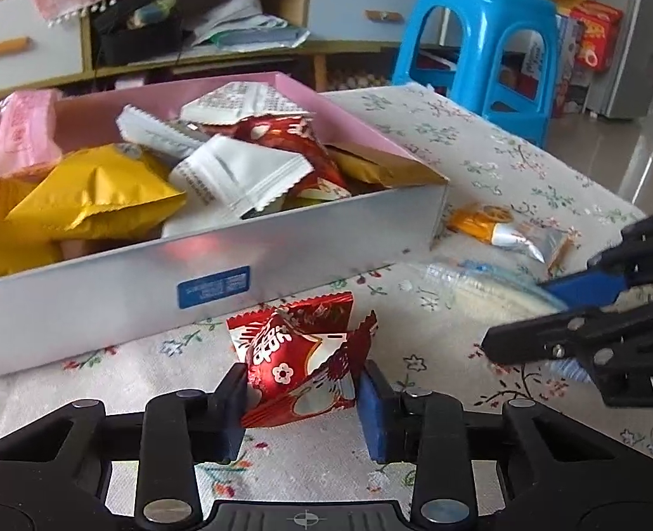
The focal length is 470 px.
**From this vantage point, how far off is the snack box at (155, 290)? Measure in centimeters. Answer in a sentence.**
Along the camera's viewing axis, the snack box at (155, 290) is 17.3 cm out.

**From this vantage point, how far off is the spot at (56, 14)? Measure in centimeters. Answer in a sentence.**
Along the camera's viewing axis, the spot at (56, 14) is 74.4 cm out.

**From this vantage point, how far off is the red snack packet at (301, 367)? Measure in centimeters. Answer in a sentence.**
Along the camera's viewing axis, the red snack packet at (301, 367) is 13.1 cm out.

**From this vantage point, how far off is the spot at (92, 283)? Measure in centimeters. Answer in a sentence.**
Along the camera's viewing axis, the spot at (92, 283) is 15.5 cm out.

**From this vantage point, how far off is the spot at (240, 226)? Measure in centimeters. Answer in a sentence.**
Along the camera's viewing axis, the spot at (240, 226) is 17.6 cm out.

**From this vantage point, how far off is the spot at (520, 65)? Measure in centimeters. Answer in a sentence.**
Along the camera's viewing axis, the spot at (520, 65) is 157.8 cm out.

